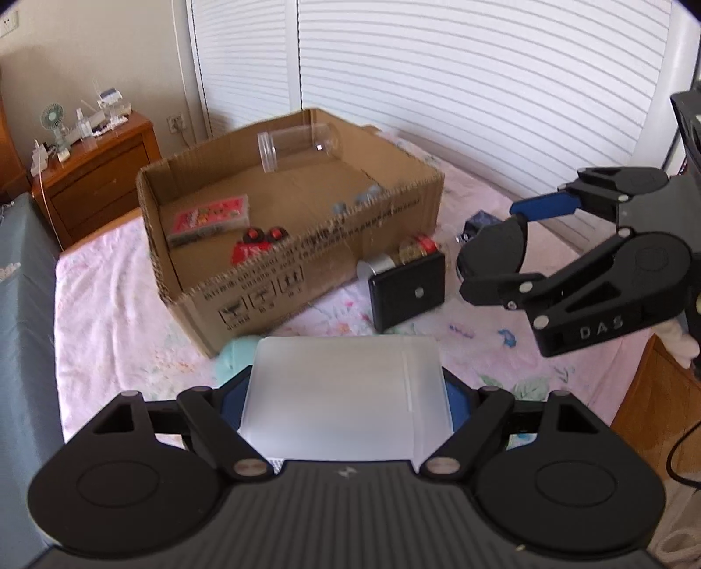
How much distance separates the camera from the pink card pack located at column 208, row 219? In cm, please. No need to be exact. 31
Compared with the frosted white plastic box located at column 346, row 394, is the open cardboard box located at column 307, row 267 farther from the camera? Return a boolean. True
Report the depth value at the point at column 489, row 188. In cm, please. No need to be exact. 40
